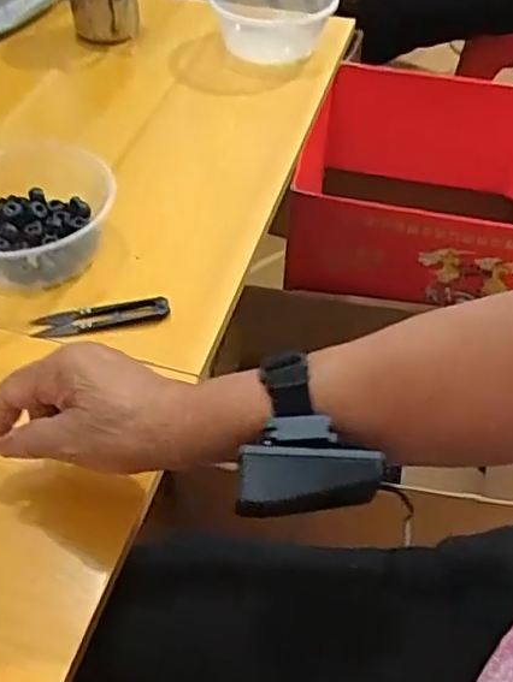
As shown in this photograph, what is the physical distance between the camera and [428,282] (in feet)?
3.04

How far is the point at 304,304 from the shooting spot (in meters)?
0.96

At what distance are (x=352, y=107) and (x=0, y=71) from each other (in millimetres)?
546

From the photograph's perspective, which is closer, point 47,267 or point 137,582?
point 137,582

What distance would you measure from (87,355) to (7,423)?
73mm

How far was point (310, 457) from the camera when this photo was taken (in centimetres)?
32.8

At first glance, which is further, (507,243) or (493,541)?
(507,243)

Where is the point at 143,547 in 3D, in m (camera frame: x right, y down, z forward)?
(-0.069, 0.127, 0.417)

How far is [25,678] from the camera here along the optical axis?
0.35m

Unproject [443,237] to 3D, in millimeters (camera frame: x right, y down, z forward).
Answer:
(234, -129, 873)

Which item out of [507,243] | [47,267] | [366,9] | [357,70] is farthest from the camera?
[366,9]

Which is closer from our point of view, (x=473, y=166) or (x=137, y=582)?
(x=137, y=582)

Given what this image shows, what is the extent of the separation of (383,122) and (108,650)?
91.7 centimetres

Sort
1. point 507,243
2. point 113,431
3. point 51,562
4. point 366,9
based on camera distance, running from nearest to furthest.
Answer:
point 113,431 → point 51,562 → point 507,243 → point 366,9

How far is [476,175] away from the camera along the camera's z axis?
3.802 ft

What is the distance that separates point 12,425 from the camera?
1.334 ft

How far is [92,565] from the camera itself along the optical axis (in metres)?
0.40

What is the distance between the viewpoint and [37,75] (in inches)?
30.47

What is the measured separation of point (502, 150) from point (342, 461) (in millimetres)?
920

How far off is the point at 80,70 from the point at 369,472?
636 mm

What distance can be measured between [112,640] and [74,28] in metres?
0.68

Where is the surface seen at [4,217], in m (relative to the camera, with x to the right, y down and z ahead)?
(-0.208, -0.102, 0.568)

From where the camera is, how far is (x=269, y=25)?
2.456 feet
